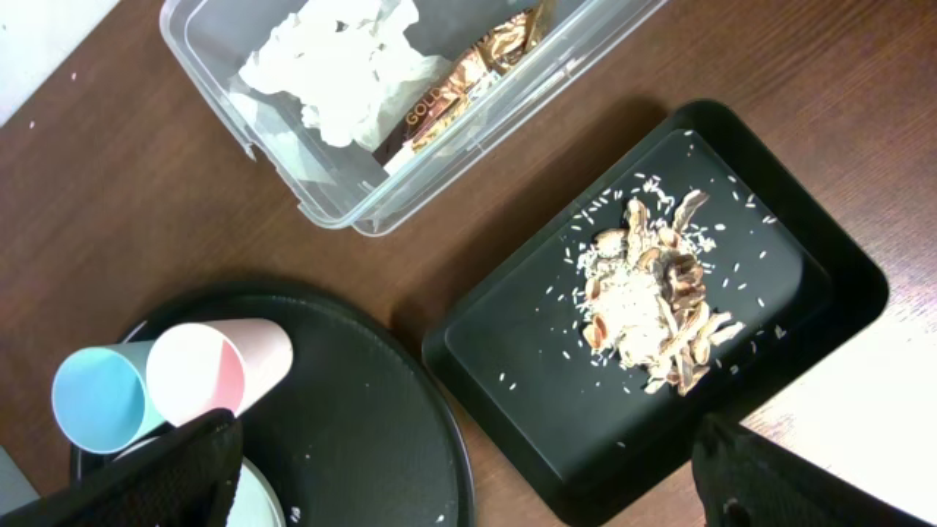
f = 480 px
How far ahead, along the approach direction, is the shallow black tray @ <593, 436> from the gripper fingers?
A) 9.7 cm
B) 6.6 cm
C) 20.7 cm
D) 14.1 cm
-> C
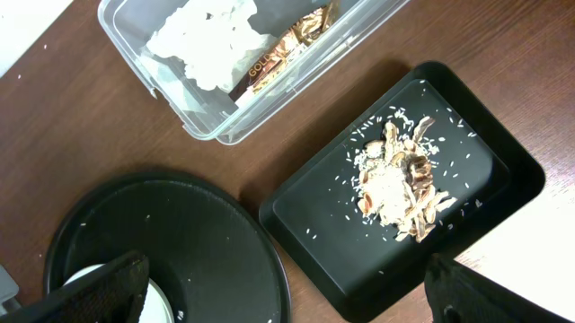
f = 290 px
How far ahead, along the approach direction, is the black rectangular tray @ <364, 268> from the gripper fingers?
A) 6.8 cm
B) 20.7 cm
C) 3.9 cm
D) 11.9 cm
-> B
